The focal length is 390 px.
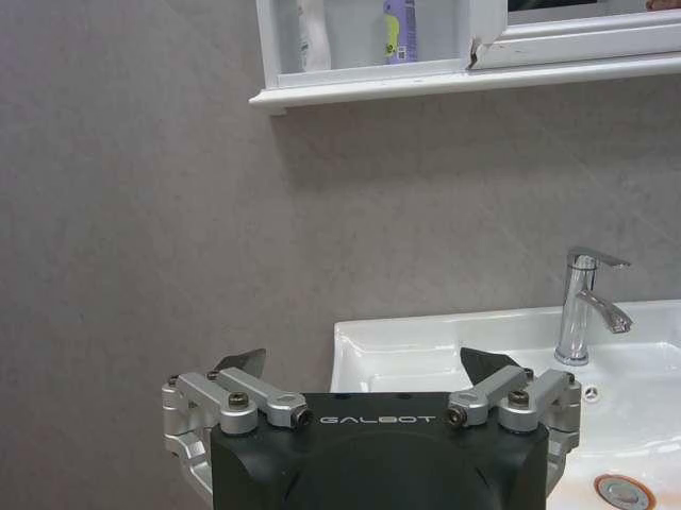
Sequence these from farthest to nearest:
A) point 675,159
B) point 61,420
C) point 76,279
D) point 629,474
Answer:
point 61,420 > point 76,279 > point 675,159 > point 629,474

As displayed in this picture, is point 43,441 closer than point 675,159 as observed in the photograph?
No

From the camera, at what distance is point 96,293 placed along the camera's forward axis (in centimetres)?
69.6

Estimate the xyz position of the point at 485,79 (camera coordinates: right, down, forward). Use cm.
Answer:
(19.7, -22.4, 49.4)

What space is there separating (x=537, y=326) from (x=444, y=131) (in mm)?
372

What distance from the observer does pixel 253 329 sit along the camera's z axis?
706 millimetres

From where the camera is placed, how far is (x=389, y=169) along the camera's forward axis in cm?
62.5

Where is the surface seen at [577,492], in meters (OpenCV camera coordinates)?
(0.349, 0.347, 0.545)

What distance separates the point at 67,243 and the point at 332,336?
1.645 ft

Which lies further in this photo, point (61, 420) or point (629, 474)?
point (61, 420)

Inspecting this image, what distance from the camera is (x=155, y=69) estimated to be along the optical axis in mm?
594

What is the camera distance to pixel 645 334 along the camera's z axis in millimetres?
649

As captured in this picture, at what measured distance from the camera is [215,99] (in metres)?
0.60

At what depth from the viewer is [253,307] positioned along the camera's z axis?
0.69 meters

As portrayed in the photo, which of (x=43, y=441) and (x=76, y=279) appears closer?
(x=76, y=279)

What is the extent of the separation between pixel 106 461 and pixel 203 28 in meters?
0.85

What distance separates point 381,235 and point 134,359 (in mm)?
524

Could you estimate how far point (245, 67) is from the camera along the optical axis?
0.59m

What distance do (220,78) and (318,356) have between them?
0.51m

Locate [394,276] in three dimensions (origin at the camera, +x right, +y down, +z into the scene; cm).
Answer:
(10.6, 4.5, 67.2)

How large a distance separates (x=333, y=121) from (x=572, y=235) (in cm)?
44.4

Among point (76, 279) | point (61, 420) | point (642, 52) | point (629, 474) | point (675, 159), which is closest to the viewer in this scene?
point (642, 52)

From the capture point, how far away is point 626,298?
668 mm
